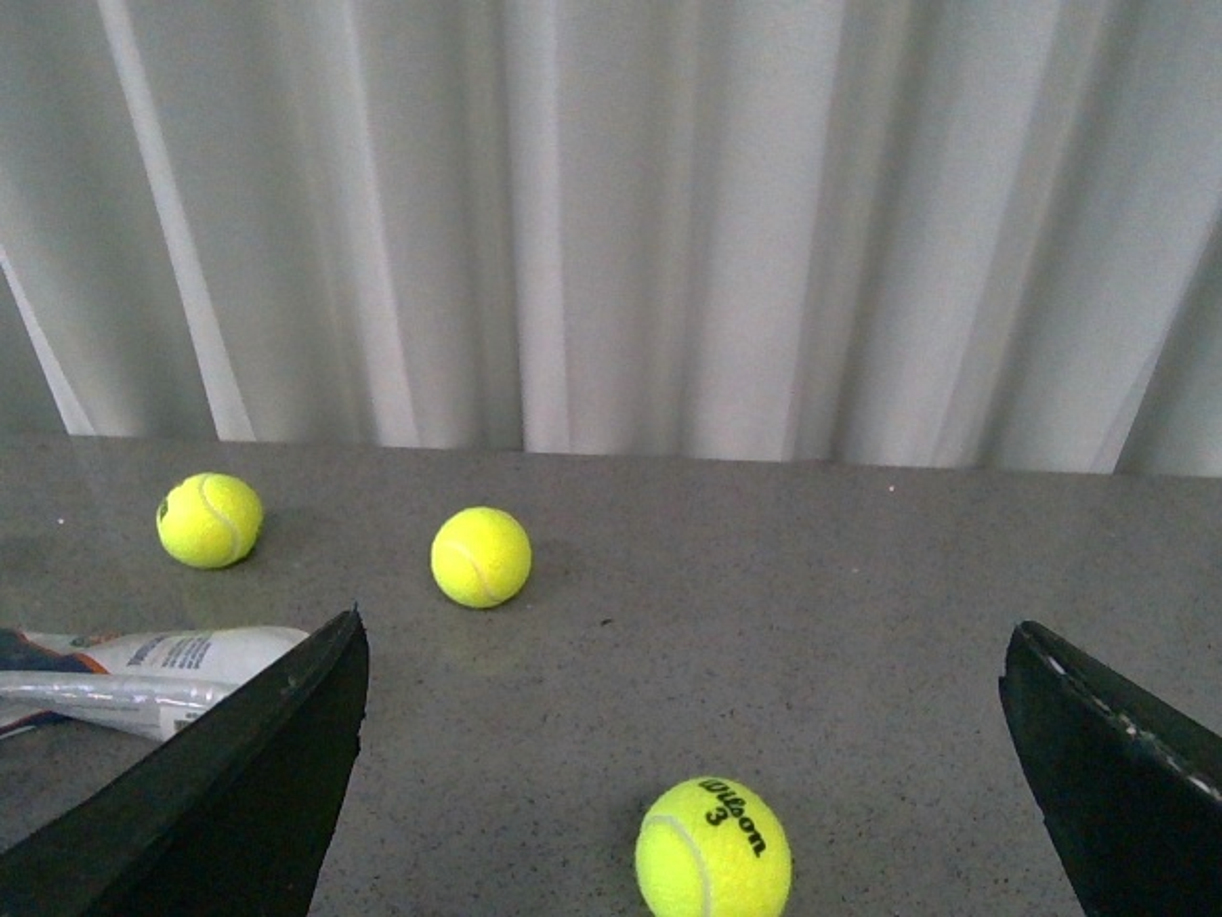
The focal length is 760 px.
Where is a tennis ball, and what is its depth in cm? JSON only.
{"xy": [715, 858], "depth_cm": 30.8}
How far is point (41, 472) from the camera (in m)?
0.649
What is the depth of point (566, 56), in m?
0.532
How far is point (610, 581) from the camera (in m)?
0.547
